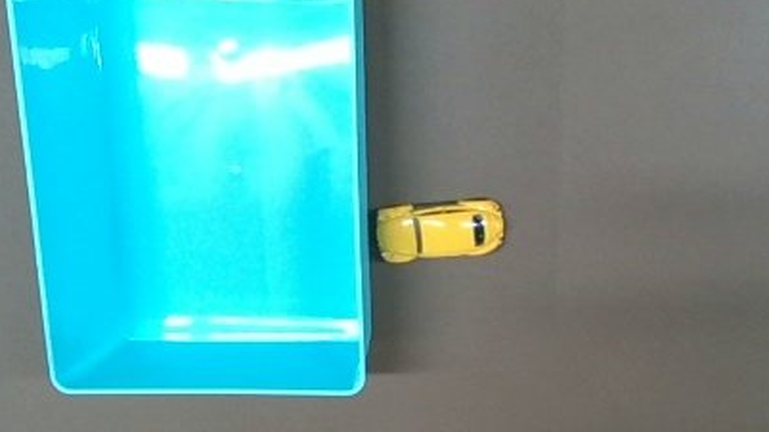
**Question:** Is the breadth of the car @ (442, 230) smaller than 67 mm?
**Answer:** yep

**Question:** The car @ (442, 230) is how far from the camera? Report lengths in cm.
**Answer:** about 60.6 cm

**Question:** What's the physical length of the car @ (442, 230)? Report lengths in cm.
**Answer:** about 11.0 cm

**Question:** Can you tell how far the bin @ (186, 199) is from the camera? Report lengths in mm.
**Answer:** about 633 mm

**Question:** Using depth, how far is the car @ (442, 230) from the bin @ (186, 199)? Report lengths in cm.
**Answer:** about 22.4 cm

